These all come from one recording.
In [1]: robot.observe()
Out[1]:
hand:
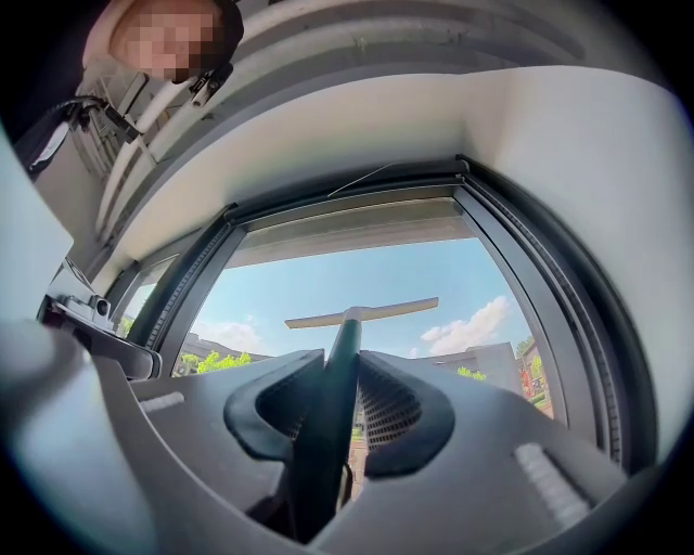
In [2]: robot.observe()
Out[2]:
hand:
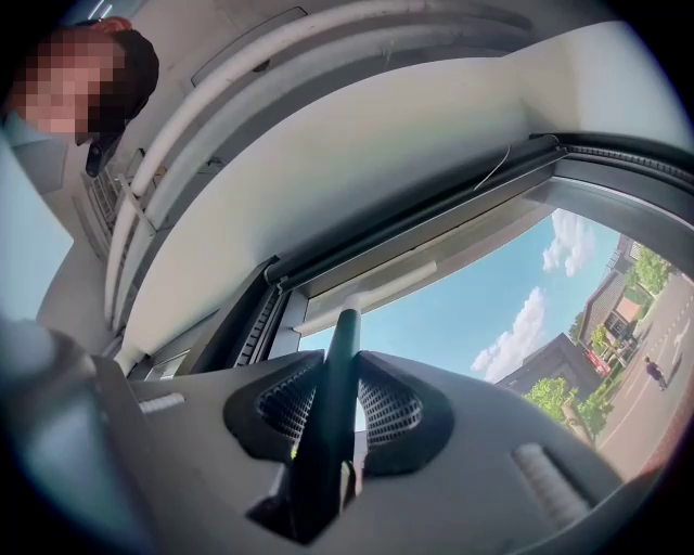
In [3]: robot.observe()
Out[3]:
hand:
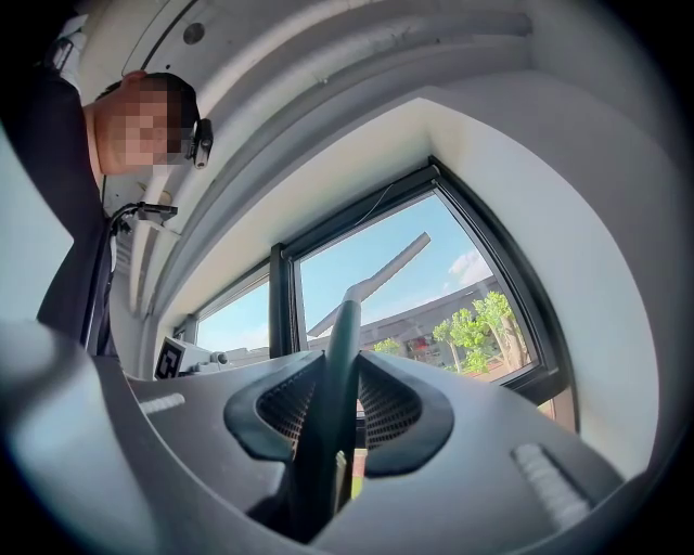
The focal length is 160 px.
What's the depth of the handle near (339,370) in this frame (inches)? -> The camera is 3.7 in from the handle near (339,370).
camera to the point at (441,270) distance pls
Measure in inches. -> Looks like 23.2 in.
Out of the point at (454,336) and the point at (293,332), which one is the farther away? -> The point at (293,332) is the more distant one.
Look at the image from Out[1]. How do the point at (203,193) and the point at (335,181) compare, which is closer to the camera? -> That's the point at (335,181).
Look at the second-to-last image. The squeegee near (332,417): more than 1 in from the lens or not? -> Yes.
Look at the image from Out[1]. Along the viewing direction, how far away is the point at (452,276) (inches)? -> About 13.6 in from the camera.
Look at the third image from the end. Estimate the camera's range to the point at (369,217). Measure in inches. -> Approximately 20.6 in.
